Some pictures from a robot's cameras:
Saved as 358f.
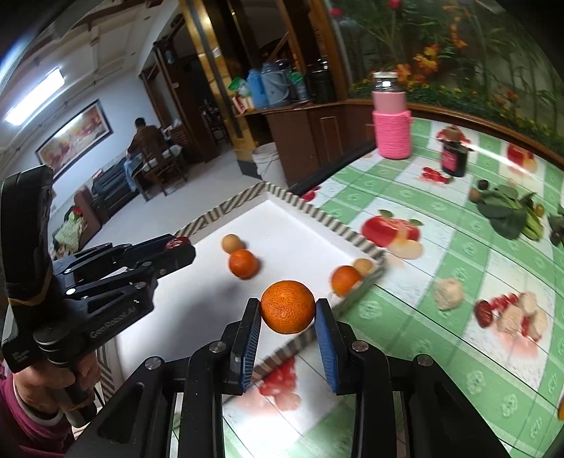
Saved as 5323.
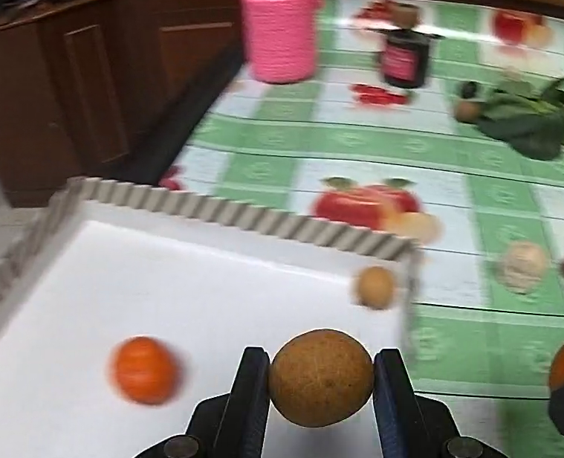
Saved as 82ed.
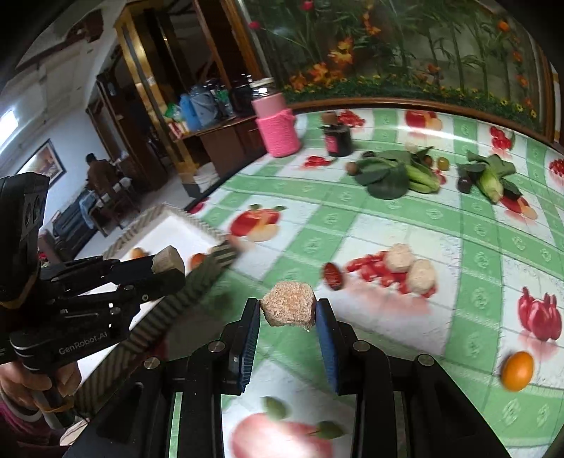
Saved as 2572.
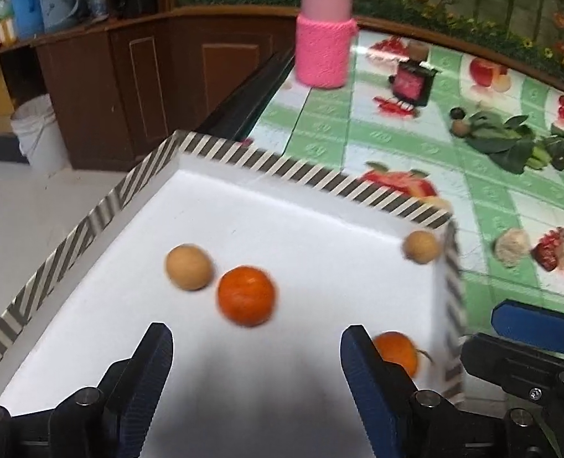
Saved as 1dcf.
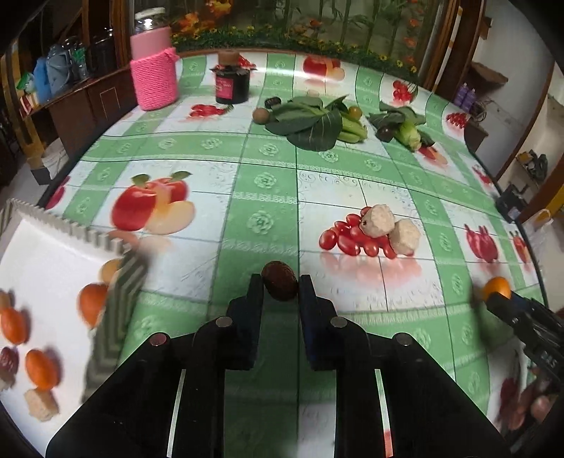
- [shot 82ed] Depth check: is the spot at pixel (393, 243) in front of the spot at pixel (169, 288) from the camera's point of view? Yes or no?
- no
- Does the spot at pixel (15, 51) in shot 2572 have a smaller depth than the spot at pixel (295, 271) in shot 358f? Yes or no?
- no
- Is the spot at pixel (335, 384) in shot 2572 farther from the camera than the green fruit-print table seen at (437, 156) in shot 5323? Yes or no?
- no
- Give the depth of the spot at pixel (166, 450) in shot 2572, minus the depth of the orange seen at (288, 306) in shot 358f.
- 22 millimetres
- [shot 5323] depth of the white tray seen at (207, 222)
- 278 millimetres
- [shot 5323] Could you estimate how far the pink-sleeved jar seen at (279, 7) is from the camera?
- 427 millimetres
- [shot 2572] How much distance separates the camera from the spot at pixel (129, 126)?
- 1345 millimetres
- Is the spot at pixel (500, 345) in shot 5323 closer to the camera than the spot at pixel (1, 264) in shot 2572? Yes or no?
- yes
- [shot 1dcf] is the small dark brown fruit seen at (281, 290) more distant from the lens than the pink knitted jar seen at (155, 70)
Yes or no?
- no
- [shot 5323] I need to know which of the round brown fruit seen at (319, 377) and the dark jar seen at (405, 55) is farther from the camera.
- the dark jar
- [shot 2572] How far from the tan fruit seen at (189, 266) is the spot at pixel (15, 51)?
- 1947 millimetres
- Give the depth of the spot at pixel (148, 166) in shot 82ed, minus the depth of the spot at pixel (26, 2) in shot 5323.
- 1814 millimetres
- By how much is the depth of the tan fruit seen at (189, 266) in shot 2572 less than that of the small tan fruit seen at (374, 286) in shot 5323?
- 59 millimetres
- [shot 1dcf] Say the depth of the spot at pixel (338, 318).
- 79 millimetres
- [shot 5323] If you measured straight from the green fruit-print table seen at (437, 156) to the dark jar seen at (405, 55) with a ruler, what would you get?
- 148 millimetres
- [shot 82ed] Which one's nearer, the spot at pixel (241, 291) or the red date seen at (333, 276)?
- the red date seen at (333, 276)
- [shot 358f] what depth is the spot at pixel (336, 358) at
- 73 millimetres
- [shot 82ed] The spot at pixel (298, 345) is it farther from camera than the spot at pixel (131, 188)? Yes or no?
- no
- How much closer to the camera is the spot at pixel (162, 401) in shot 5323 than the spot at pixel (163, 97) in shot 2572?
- 1156 millimetres
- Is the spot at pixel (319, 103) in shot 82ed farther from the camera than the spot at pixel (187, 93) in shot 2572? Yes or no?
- no
